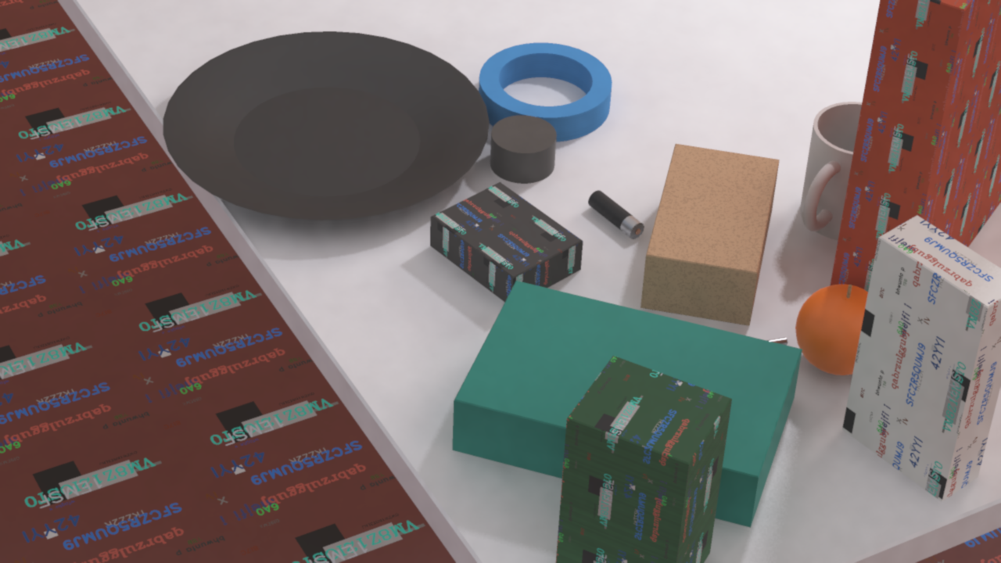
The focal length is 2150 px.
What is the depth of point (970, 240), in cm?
162.0
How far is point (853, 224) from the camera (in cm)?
148.8
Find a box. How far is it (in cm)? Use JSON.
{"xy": [641, 469], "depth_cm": 125.9}
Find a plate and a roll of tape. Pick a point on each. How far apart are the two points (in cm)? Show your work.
Plate: at (325, 125), depth: about 170.7 cm
Roll of tape: at (550, 66), depth: about 177.1 cm
Offset in the image plane: about 18.8 cm
Depth offset = 177.1 - 170.7 = 6.4 cm
Total distance = sqrt(offset in the image plane^2 + depth offset^2) = sqrt(18.8^2 + 6.4^2) = 19.9 cm
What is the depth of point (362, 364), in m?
1.496
